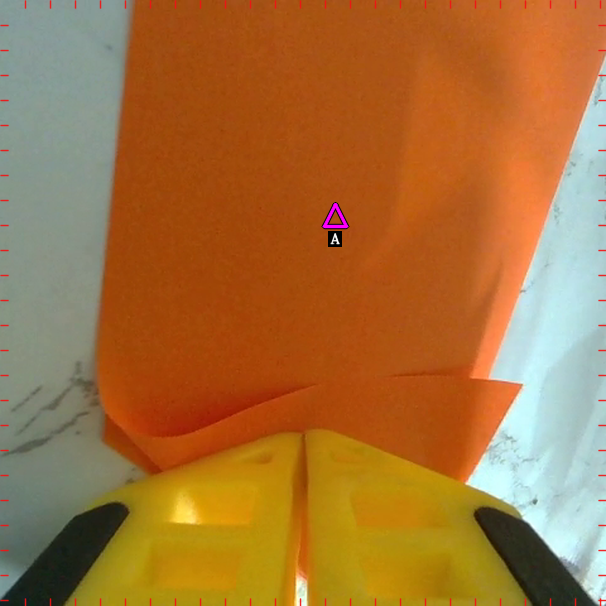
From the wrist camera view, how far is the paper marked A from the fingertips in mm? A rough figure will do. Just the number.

47

